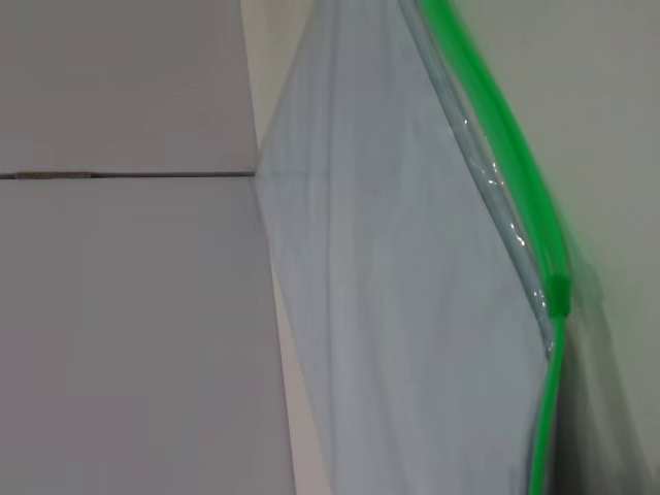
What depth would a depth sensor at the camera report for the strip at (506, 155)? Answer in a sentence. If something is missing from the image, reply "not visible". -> The distance between the camera and the strip at (506, 155) comes out to 21.7 cm.
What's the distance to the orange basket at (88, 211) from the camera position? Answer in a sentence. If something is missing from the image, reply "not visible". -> not visible
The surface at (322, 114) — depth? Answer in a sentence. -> The distance between the camera and the surface at (322, 114) comes out to 36.3 cm.
